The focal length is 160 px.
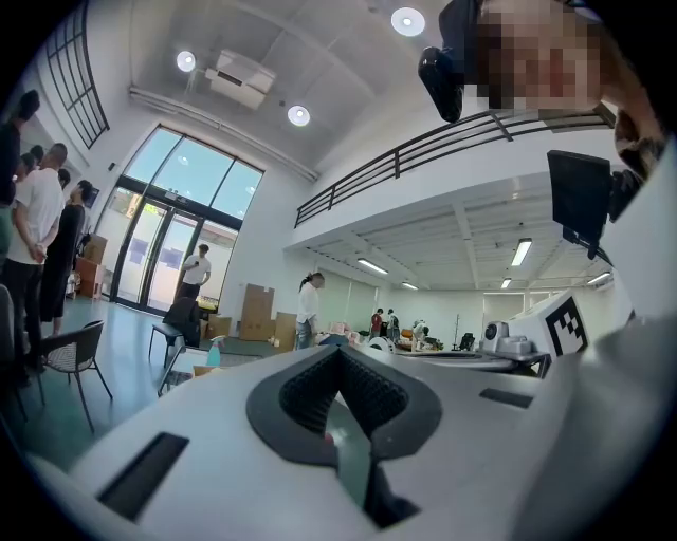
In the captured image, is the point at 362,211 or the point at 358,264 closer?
the point at 362,211

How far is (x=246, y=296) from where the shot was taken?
3153mm

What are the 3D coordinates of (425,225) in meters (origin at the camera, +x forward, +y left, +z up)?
(2.234, -1.362, 0.662)

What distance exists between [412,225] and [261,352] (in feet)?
11.312

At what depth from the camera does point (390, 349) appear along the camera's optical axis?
1693 millimetres

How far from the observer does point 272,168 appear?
3.973 m

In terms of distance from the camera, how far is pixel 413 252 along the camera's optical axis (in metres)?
3.262

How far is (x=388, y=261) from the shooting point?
3791 millimetres

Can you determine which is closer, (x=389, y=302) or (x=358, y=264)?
(x=358, y=264)

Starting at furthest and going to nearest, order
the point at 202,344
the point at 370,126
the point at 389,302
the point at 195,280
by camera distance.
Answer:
1. the point at 389,302
2. the point at 370,126
3. the point at 195,280
4. the point at 202,344

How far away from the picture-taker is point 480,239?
204.2 cm

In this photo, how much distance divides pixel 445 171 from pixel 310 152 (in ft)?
14.949

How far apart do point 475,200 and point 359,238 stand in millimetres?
2031

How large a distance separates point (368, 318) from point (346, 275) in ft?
7.077

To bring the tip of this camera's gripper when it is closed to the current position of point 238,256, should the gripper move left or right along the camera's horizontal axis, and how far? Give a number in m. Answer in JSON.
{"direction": "left", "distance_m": 2.300}

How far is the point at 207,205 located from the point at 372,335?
6194 millimetres

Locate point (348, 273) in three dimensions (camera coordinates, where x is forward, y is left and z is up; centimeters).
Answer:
(553.9, -38.8, -16.8)

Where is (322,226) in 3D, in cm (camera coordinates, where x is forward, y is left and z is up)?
(290.2, 28.5, 77.9)

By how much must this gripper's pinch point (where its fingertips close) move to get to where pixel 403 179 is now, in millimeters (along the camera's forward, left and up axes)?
(1715, -850, 1216)

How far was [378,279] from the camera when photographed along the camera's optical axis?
21.587ft

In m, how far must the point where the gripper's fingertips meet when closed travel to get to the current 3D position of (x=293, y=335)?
4.270

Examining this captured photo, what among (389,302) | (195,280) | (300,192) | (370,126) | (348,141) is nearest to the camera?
(195,280)

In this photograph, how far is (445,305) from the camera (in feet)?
17.331

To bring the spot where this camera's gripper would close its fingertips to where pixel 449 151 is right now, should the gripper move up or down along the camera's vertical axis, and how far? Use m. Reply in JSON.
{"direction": "up", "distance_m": 1.503}

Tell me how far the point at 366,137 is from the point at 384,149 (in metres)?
1.171

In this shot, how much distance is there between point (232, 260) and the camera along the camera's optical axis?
3255 mm
